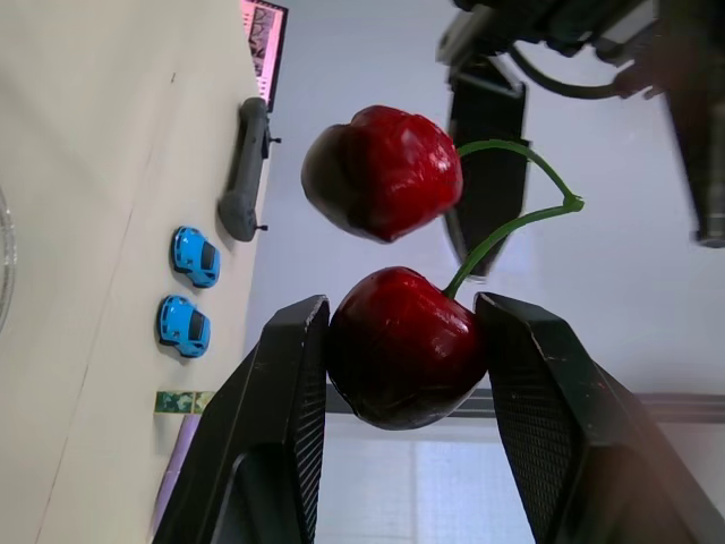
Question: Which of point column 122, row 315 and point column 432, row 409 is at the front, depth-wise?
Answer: point column 432, row 409

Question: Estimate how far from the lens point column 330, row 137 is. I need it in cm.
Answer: 9.3 cm

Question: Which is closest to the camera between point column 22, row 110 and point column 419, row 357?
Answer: point column 419, row 357

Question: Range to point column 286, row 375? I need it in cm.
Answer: 6.6 cm

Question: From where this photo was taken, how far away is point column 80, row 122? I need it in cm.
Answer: 27.6 cm

